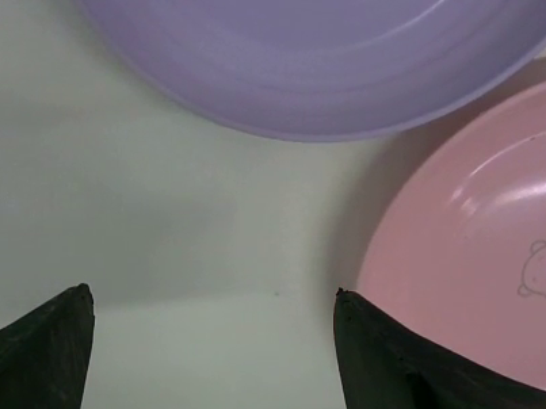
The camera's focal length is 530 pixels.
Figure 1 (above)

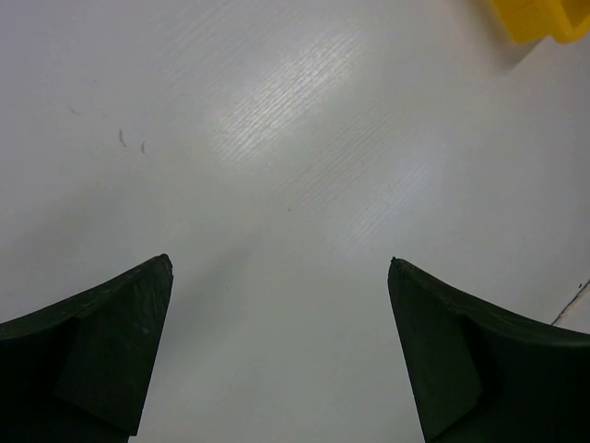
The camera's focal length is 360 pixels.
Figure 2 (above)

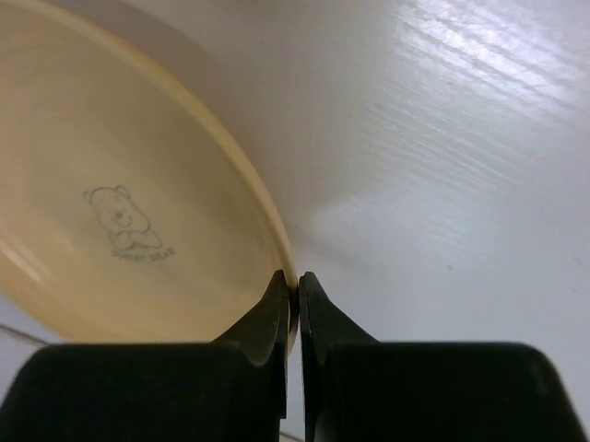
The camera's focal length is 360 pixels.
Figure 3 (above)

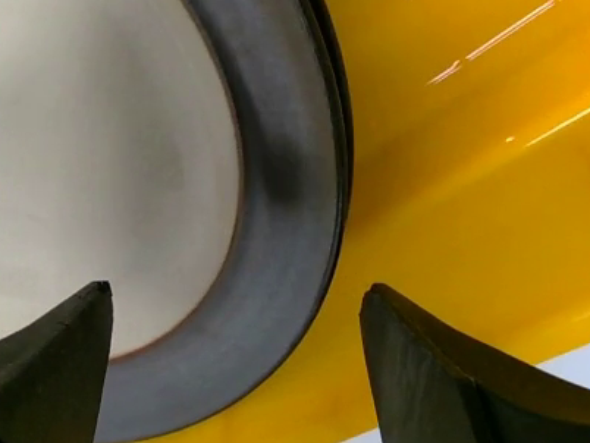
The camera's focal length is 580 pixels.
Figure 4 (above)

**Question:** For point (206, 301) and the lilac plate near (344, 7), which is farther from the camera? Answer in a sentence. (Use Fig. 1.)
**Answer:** Comparing the lilac plate near (344, 7) and point (206, 301), the more distant object is point (206, 301).

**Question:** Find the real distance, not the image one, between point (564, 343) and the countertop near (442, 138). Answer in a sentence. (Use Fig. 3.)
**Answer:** The distance separating point (564, 343) and the countertop near (442, 138) is roughly 140 mm.

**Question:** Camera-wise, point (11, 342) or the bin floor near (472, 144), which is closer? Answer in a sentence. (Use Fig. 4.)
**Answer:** Of point (11, 342) and the bin floor near (472, 144), the lower depth value goes to point (11, 342).

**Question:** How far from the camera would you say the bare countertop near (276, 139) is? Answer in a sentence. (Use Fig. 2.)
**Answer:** The camera depth at the bare countertop near (276, 139) is 317 mm.

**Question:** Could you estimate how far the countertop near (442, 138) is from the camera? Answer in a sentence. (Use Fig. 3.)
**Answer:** From the lens, the countertop near (442, 138) is about 146 mm away.

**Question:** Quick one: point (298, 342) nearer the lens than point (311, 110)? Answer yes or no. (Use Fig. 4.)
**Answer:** No

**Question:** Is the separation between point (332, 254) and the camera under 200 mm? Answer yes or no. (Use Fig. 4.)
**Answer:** Yes

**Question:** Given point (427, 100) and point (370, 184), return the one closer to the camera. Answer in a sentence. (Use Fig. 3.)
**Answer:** Comparing how far point (427, 100) and point (370, 184) are from the camera, the nearer is point (427, 100).

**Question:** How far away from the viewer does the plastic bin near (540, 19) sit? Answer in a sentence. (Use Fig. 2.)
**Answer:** Measured from the camera, the plastic bin near (540, 19) is 336 mm away.

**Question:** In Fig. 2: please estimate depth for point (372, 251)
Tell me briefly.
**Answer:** Point (372, 251) is at a depth of 361 mm.

